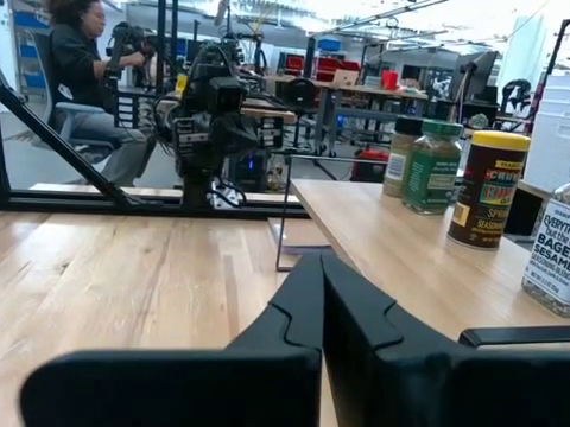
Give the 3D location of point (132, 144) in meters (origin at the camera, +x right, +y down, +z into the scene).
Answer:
(-1.001, -0.457, 2.507)

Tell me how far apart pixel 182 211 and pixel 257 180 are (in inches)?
90.63

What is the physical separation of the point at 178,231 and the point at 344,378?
651mm

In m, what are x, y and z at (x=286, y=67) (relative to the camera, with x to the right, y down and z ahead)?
(0.020, -1.784, 4.662)

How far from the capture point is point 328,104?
4516 millimetres

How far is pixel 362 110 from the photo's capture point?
4.446 m

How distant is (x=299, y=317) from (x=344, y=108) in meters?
4.626

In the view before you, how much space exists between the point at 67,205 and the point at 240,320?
0.460 meters

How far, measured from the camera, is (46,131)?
26.51 inches

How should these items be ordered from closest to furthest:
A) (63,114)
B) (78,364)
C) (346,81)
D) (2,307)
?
1. (78,364)
2. (2,307)
3. (63,114)
4. (346,81)

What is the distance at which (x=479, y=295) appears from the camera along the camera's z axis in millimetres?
283

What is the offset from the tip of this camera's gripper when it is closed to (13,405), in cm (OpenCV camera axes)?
(-23.9, 14.4, 21.2)

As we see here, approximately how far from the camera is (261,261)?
622 millimetres

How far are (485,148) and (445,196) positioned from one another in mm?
113

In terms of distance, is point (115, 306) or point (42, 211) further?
point (42, 211)

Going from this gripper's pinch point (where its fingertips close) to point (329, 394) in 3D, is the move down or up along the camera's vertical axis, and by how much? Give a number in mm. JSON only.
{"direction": "down", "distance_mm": 156}

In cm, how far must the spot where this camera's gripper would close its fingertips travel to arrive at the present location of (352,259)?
21.7

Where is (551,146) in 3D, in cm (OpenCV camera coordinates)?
(76.9, -19.4, 110.7)

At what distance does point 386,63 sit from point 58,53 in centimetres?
388.9

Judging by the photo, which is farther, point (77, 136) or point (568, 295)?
point (77, 136)

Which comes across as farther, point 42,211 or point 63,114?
point 63,114

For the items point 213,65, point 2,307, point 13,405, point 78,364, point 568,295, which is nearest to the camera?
point 78,364

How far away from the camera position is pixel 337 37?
4938 mm

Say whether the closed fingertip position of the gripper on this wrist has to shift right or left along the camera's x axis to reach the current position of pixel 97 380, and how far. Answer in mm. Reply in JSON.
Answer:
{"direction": "left", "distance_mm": 26}

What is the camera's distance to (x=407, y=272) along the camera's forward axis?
1.014 ft

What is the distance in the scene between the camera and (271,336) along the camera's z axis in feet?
0.205

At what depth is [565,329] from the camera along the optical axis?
188 millimetres
